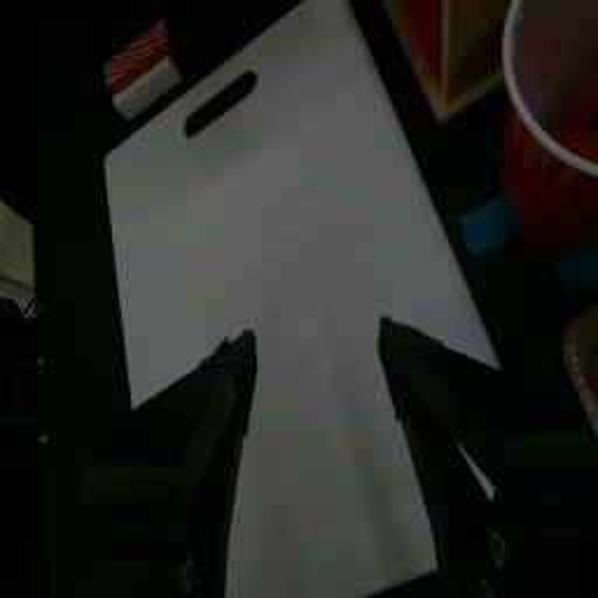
[request] Say whether point (43, 353) is located less than 200 mm from the camera that shot this. Return a boolean.
[reply] False
[request] From the camera, how far is the dark bowl located at (578, 353)?
[reply] 209 mm
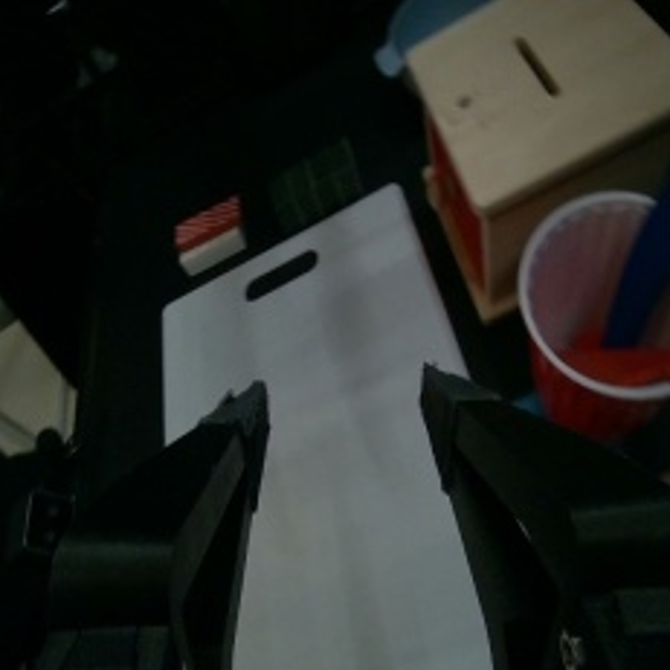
[request] Say whether the board located at (355, 509) is located less than 280 mm from the camera that shot this. Return a boolean.
[reply] False
[request] From the camera, how far is point (404, 517)?
[reply] 332 mm
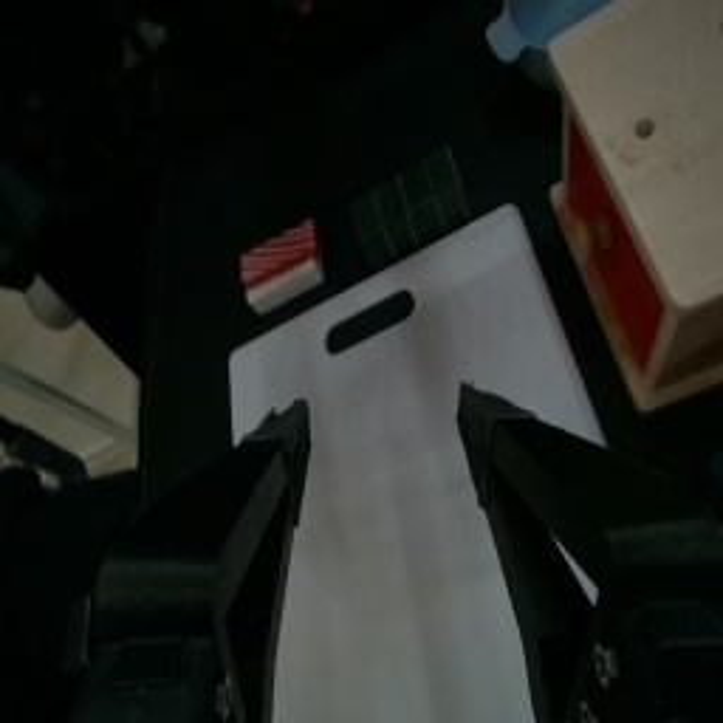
[request] Say whether point (427, 382) is located less than 200 mm from the camera that shot this. Return a boolean.
[reply] False
[request] From the camera, how far is point (365, 467)?
[reply] 342 mm
